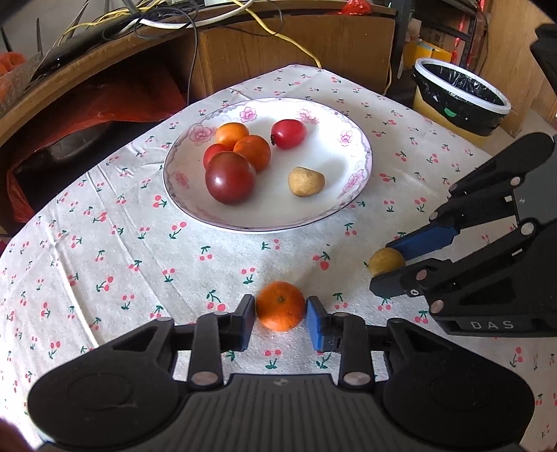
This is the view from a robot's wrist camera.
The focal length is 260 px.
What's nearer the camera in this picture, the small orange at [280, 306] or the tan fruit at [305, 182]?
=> The small orange.
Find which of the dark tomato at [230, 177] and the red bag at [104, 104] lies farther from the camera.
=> The red bag.
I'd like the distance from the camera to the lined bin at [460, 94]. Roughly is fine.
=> ~36 cm.
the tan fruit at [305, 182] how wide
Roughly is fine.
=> ~3 cm.
